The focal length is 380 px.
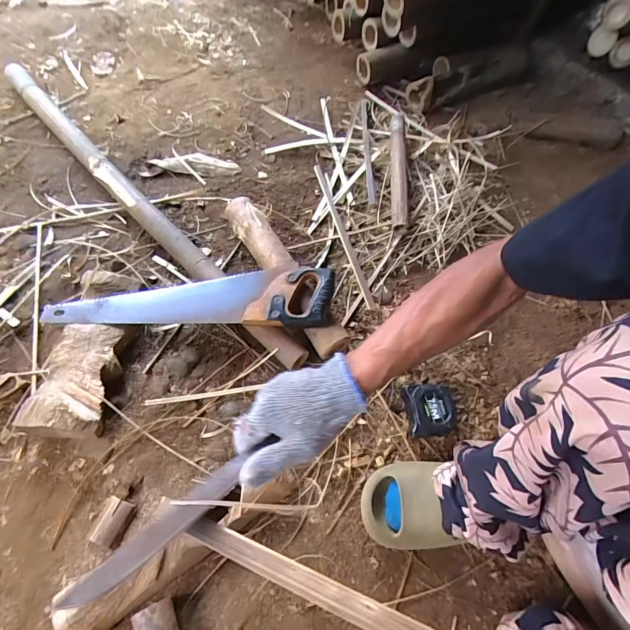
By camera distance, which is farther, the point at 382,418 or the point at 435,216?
the point at 435,216

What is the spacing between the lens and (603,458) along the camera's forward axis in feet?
0.645

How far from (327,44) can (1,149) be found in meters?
1.058

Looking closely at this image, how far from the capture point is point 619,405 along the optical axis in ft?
0.612

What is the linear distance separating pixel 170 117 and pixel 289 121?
31.4cm

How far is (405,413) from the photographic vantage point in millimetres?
647

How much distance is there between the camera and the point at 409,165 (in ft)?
3.092

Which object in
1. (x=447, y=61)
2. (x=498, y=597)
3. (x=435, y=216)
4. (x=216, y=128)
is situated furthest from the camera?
(x=447, y=61)

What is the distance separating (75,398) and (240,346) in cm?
26.4

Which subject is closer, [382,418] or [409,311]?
[409,311]

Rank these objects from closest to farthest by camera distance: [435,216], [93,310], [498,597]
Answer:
[498,597], [93,310], [435,216]

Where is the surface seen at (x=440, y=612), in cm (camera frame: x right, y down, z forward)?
(16.5, 39.2, 50.5)

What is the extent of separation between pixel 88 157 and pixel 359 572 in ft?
3.132

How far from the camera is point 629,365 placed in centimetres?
18.7

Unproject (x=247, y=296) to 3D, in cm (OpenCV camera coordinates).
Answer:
(-11.9, -3.3, 67.4)

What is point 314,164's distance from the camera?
963 mm

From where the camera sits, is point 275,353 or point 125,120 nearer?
point 275,353

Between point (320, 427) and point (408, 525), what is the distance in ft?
0.910

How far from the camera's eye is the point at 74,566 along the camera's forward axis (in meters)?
0.521

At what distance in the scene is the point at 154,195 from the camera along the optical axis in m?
0.888

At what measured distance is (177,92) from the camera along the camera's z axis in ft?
3.386

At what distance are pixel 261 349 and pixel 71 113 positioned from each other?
844 millimetres

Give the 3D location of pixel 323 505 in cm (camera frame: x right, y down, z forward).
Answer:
(1.2, 28.5, 57.2)
